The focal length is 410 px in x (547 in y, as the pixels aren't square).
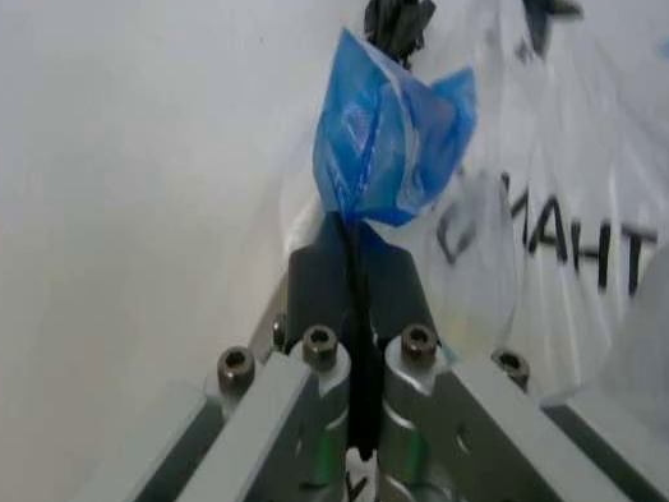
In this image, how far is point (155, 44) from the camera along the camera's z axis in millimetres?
375

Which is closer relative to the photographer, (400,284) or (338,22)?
(400,284)

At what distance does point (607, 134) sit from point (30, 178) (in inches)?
25.02

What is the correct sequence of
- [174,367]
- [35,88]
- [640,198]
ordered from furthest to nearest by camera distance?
[640,198]
[174,367]
[35,88]

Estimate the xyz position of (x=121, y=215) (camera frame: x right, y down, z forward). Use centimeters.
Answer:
(-21.2, -2.7, 40.1)

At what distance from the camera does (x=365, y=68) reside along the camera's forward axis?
0.433 feet

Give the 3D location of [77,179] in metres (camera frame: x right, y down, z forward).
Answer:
(-0.249, -0.052, 0.384)

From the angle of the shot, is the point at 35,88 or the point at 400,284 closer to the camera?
the point at 400,284

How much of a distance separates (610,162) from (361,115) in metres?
0.517

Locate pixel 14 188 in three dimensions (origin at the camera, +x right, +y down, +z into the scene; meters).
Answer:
(-0.304, -0.044, 0.372)

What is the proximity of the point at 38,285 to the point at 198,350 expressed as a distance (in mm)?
167

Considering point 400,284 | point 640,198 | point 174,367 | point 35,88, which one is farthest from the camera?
point 640,198

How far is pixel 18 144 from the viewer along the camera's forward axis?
14.36 inches

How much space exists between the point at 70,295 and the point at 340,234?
1.276 feet

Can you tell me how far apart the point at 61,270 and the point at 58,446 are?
15.5cm

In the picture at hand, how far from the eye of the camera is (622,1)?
0.480 meters

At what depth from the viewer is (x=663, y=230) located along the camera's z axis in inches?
21.98

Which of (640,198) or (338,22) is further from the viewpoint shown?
(640,198)

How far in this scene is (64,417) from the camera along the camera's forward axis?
0.432 meters

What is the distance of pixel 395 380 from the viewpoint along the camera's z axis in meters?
0.090

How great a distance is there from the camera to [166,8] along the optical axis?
37.1cm

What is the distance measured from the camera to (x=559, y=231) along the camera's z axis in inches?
20.56

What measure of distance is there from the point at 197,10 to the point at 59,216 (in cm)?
20.2
